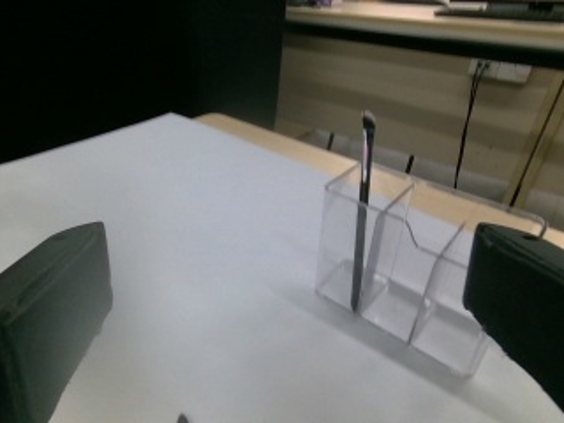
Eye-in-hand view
Operator: Could you estimate how much farther the spot at (282,251) is from the camera than the spot at (527,358) in centimeters? Just the number.
Robot: 28.9
Operator: Could you estimate how much farther the spot at (161,25) is from the camera than the spot at (467,386) in centimeters? Just the number.
Robot: 78.2
Operator: Could you estimate how much farther the spot at (4,134) is from the camera than the spot at (259,386) in centimeters? Just the number.
Robot: 59.3
Operator: Could you estimate how far the spot at (129,291) is from the camera in centimeters? Just the number.
Robot: 31.4
Operator: How much distance lies between the spot at (259,386) and the spot at (161,25), point to point in centimeters? Just the number.
Robot: 106.5
Operator: Estimate the distance that separates the spot at (282,251) and the spot at (129,291). Report lengths in centimeters. Just the number.
Robot: 14.3
